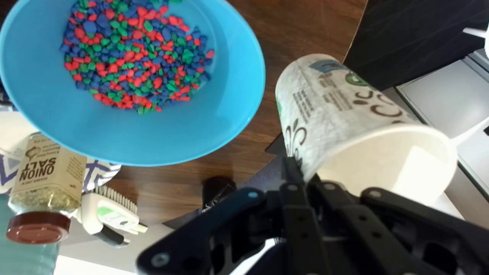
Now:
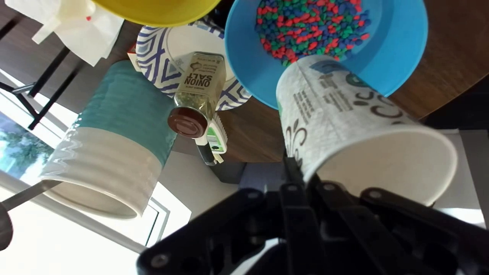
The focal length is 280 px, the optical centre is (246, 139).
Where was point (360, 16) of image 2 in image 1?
[191, 35]
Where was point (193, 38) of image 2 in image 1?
[14, 120]
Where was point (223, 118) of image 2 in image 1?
[118, 188]
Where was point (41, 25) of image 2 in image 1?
out of view
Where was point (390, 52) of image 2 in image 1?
[238, 64]
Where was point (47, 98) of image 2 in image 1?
out of view
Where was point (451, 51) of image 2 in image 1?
[305, 40]
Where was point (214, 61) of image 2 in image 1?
hidden
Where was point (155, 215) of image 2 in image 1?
out of view
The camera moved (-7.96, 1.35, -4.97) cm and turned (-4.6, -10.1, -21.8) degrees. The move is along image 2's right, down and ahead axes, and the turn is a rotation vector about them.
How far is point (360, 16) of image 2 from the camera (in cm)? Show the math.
In image 1: (191, 35)
Lens distortion: small
Corrected for the turn = (191, 35) rotated by (4.6, 10.1, 21.8) degrees = (287, 6)
Parallax in x = 287 - 360 = -73 px
Pixels from centre = 287 - 246 = 41 px
Depth = (focal length * move right - pixels from centre * move ahead) / parallax = (280 * (-7.96) - 41 * (-4.97)) / (-73) = (-2228.8 - (-203.77)) / (-73) = -2025.03 / (-73) = 27.7 cm
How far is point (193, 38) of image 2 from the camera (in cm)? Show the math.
In image 1: (14, 120)
Lens distortion: small
Corrected for the turn = (14, 120) rotated by (4.6, 10.1, 21.8) degrees = (107, 33)
Parallax in x = 107 - 193 = -86 px
Pixels from centre = 107 - 246 = -139 px
Depth = (focal length * move right - pixels from centre * move ahead) / parallax = (280 * (-7.96) - (-139) * (-4.97)) / (-86) = (-2228.8 - 690.83) / (-86) = -2919.63 / (-86) = 33.9 cm
